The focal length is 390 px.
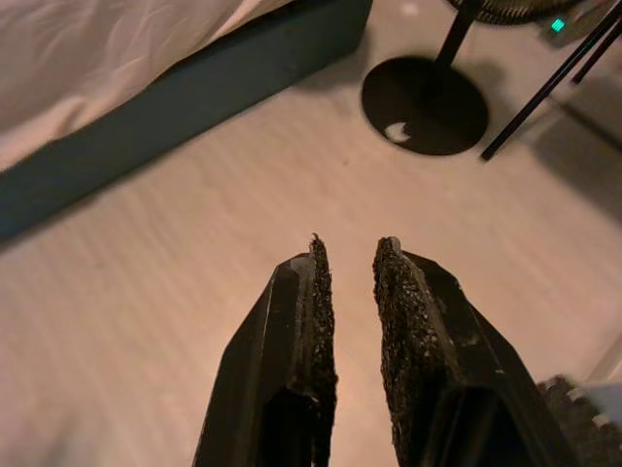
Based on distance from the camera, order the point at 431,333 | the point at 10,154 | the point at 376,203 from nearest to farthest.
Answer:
the point at 431,333 < the point at 10,154 < the point at 376,203

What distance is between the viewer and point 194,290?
2.379 ft

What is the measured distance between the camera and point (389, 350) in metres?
0.084

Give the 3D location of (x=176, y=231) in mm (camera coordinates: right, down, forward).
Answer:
(-271, 4, 788)

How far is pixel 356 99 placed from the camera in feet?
3.198

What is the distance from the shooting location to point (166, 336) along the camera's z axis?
67.8 centimetres

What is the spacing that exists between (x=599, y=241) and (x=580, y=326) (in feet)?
0.655

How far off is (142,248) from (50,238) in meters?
0.191

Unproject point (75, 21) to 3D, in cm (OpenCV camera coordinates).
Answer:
(-32.3, -28.3, 53.4)

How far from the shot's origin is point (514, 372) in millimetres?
61

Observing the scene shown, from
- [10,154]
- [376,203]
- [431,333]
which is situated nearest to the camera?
[431,333]

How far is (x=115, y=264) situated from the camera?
74.9 centimetres

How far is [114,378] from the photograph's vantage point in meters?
0.637

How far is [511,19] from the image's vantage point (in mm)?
641

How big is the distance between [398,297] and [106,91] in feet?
2.271

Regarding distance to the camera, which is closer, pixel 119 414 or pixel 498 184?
pixel 119 414

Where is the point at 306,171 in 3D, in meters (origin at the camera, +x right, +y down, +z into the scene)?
(-0.010, -0.126, 0.861)

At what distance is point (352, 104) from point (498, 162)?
37.2 centimetres

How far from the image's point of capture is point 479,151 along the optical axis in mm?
921

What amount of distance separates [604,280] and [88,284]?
3.347 feet

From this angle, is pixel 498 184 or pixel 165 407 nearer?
pixel 165 407

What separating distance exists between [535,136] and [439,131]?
250 mm

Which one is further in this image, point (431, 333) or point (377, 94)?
point (377, 94)
